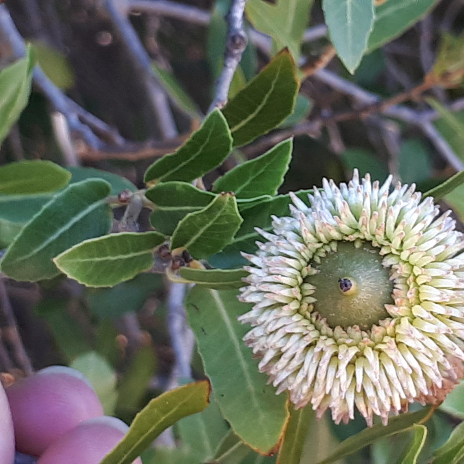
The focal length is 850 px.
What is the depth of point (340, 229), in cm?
11.5
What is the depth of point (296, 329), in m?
0.114
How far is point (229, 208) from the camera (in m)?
0.111
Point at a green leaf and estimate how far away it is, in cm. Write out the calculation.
Location: (235, 369)
Edges: (198, 285), (271, 452)
Span in the image = √((271 - 198)² + (452 - 285)²) = 182 px
Actual span ≈ 2.6 cm
Depth = focal length × actual span / span in the image = 850 × 2.6 / 182 = 12.1 cm
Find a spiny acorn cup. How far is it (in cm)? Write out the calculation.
Location: (363, 299)
Edges: (319, 416), (406, 186)
Span in the image = √((406 - 319)² + (416 - 186)²) = 246 px
Actual span ≈ 3.3 cm
Depth = focal length × actual span / span in the image = 850 × 3.3 / 246 = 11.4 cm
